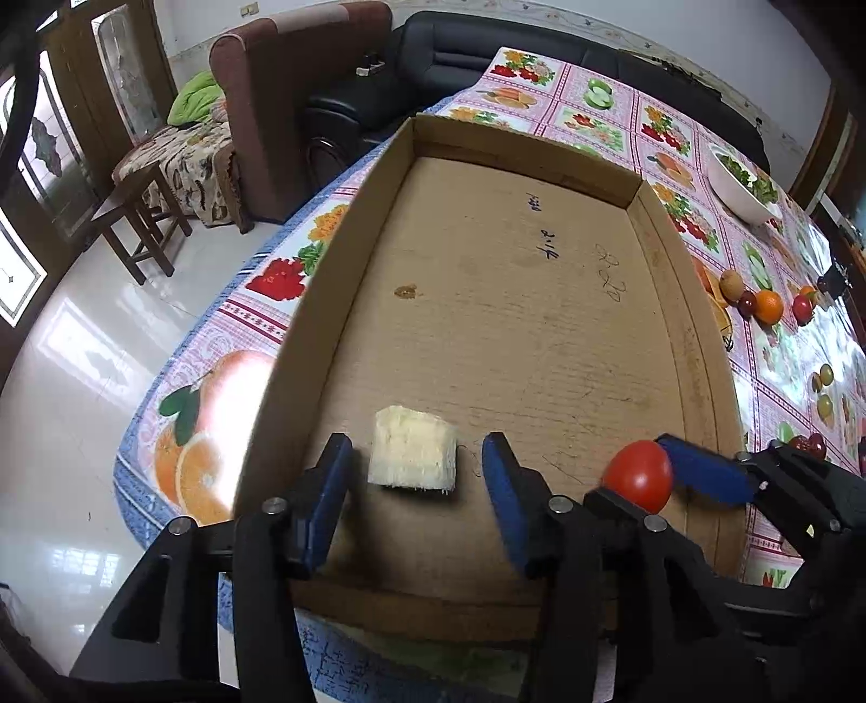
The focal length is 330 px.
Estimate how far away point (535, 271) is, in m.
0.181
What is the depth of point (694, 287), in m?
0.151
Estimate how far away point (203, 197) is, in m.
1.238
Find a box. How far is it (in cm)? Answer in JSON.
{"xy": [520, 336], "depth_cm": 15.9}
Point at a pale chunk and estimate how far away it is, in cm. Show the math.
Location: (413, 457)
Opposite edges: (371, 444), (456, 453)
Size in the image = √((456 − 371)² + (453 − 444)²) = 85 px
Real size ≈ 2.8 cm
Distance from the camera = focal length × real size / size in the image = 330 × 2.8 / 85 = 10.9 cm
